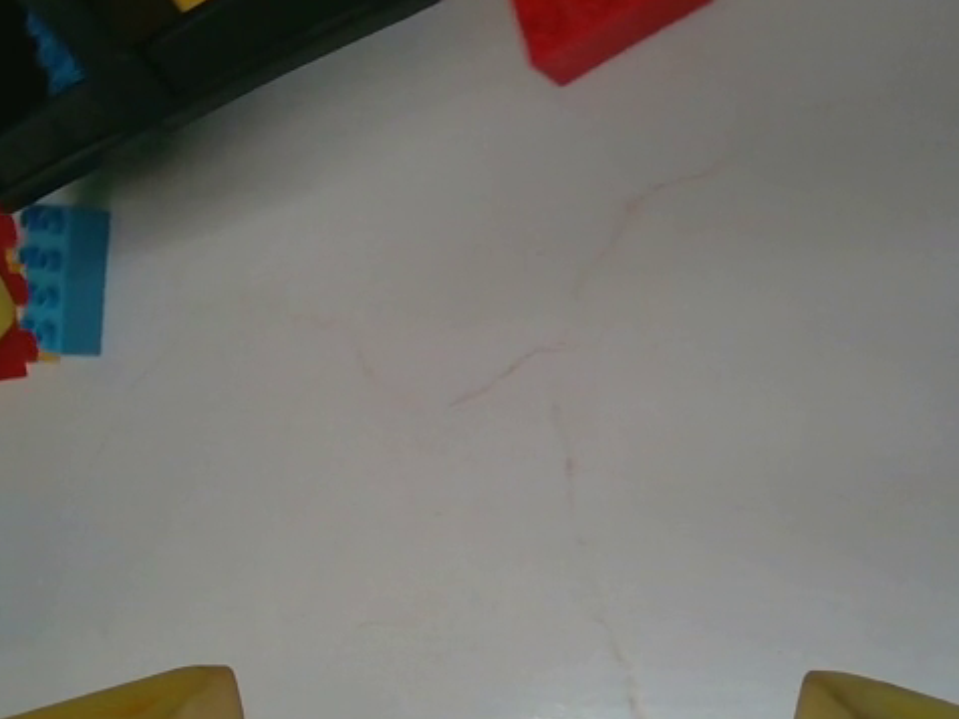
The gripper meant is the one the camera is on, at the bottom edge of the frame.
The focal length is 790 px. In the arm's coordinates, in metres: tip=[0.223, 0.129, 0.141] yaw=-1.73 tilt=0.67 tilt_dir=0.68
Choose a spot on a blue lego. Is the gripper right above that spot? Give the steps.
Blue lego: pixel (65, 238)
Where the gripper would land: (769, 538)
Offset right in the picture: about -0.285 m
Offset up in the picture: about 0.101 m
Picture right, in the arm's axes = (cos(yaw), sin(yaw)) = (cos(-1.73), sin(-1.73)) = (-0.159, -0.987)
Picture up, in the arm's axes = (-sin(yaw), cos(yaw)) = (0.987, -0.159)
Move = offset right * picture right + offset up * picture up = -0.285 * (-0.159, -0.987) + 0.101 * (0.987, -0.159) = (0.145, 0.265) m
New position = tip + move = (0.223, 0.129) + (0.145, 0.265) = (0.368, 0.394) m
Length of the move = sqrt(0.145^2 + 0.265^2) = 0.302 m
Lined up (within 0.02 m)? 0.302 >= 0.02, so no
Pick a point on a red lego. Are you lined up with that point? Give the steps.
Red lego: pixel (589, 1)
Where the gripper would land: (769, 538)
Offset right in the picture: about -0.041 m
Offset up in the picture: about 0.138 m
Picture right, in the arm's axes = (cos(yaw), sin(yaw)) = (cos(-1.73), sin(-1.73)) = (-0.159, -0.987)
Picture up, in the arm's axes = (-sin(yaw), cos(yaw)) = (0.987, -0.159)
Move = offset right * picture right + offset up * picture up = -0.041 * (-0.159, -0.987) + 0.138 * (0.987, -0.159) = (0.143, 0.019) m
New position = tip + move = (0.223, 0.129) + (0.143, 0.019) = (0.366, 0.148) m
Length of the move = sqrt(0.143^2 + 0.019^2) = 0.144 m
Lined up (within 0.02 m)? 0.144 >= 0.02, so no
